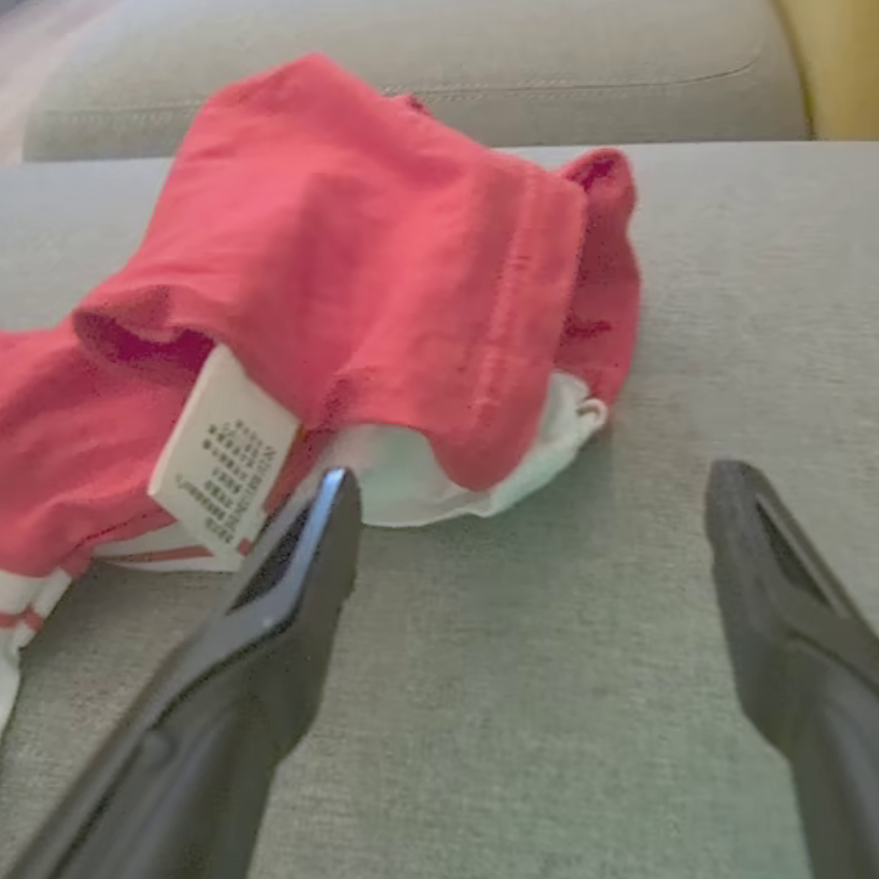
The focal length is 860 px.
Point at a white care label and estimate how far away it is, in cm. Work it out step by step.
Position in the image: (234, 435)
Opposite edges: (190, 534), (259, 389)
Size in the image = sqrt((259 - 190)^2 + (534 - 389)^2) = 161 px
Actual size ≈ 3.1 cm
Distance from the camera = focal length * actual size / size in the image = 860 * 3.1 / 161 = 16.6 cm
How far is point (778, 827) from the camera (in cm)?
16.0
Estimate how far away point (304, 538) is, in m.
0.093
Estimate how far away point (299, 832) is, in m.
0.167
